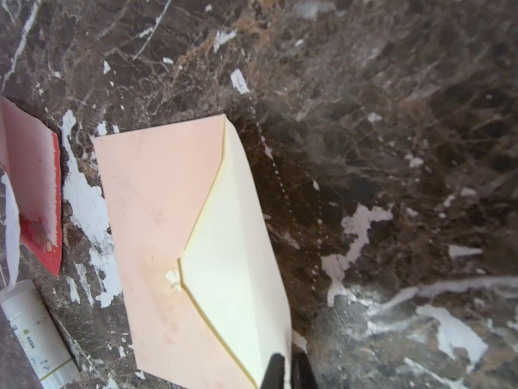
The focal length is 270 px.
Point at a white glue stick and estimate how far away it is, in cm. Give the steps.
Position in the image: (35, 337)
Endpoints: (14, 288), (64, 385)
Apparent size = sqrt((64 - 14)**2 + (385 - 288)**2) = 109 px
Actual size ~ 9.5 cm
Distance = focal length * actual size / apparent size = 270 * 9.5 / 109 = 23.5 cm
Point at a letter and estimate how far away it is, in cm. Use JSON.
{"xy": [35, 181], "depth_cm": 22.6}
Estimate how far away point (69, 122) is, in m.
0.190
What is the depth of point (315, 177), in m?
0.118
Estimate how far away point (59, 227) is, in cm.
22.0
